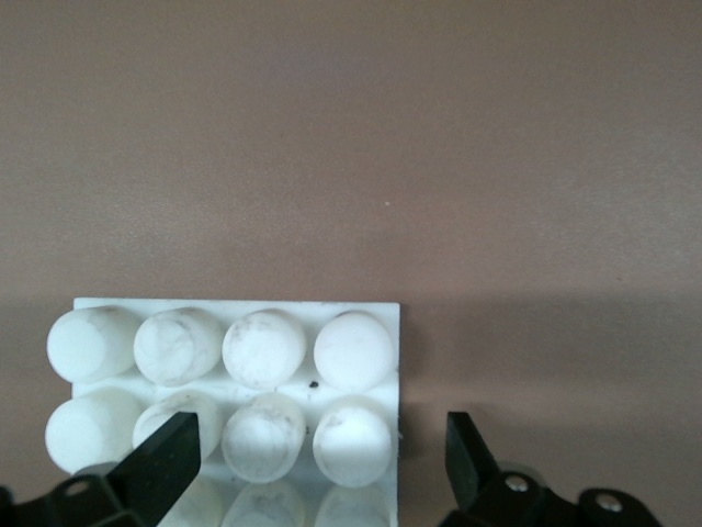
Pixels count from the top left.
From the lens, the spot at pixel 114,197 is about 172 mm away.
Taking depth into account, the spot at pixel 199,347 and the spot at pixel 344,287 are 58 mm apart.
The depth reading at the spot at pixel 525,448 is 160 mm.
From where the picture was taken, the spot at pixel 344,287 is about 166 mm away.
